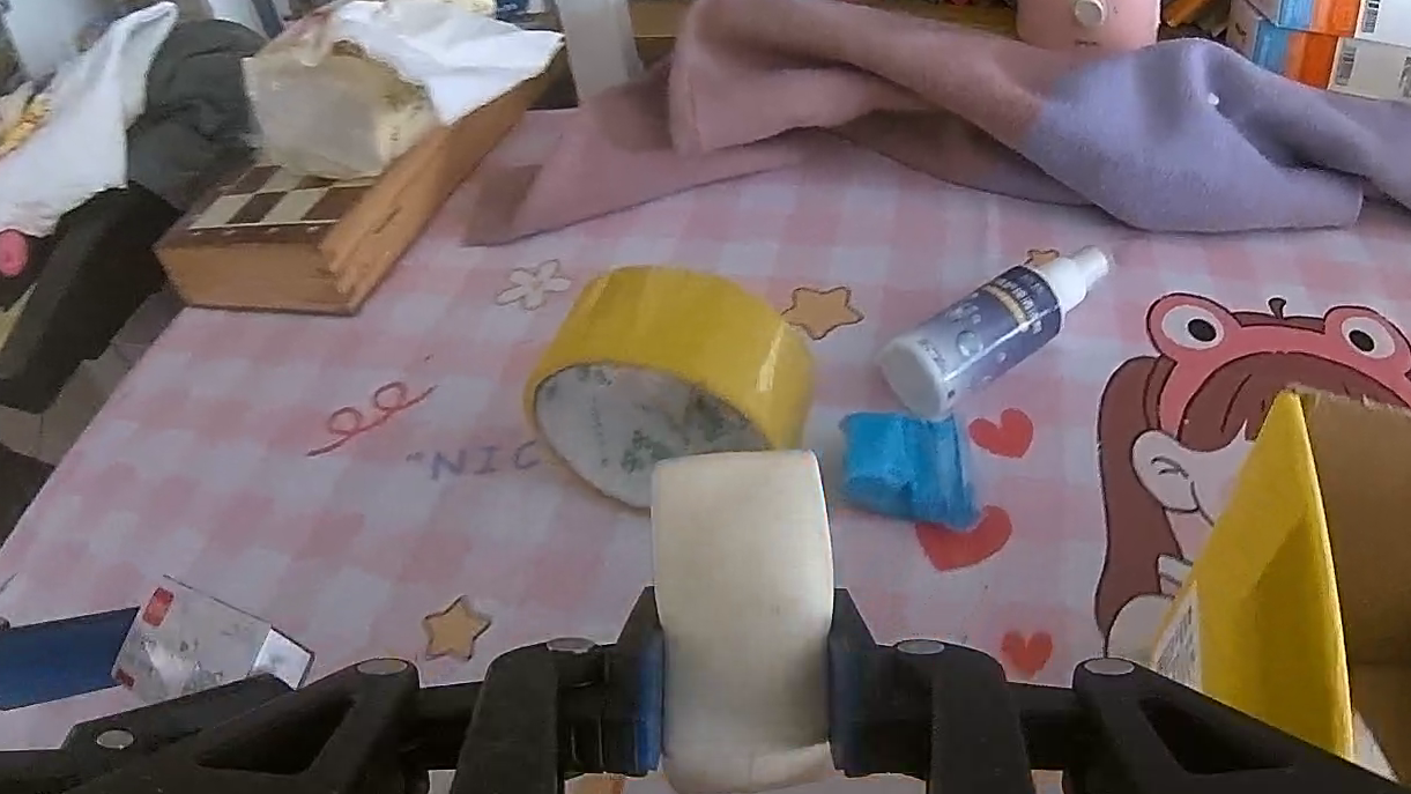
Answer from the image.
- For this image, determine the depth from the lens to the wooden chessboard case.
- Roughly 394 mm
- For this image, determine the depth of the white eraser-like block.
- Roughly 126 mm
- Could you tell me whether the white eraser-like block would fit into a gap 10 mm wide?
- Nope
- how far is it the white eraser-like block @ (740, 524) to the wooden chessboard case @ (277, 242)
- Roughly 371 mm
